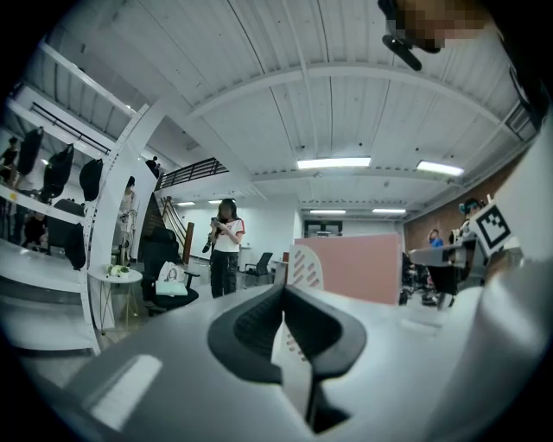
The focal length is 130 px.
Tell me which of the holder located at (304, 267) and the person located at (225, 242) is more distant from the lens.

the person

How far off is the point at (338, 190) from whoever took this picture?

355 cm

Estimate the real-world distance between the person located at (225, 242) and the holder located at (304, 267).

157 cm

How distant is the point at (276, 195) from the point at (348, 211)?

267 cm

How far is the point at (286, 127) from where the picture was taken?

179 cm

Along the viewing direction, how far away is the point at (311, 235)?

511 cm

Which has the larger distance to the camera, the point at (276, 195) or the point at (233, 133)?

the point at (276, 195)

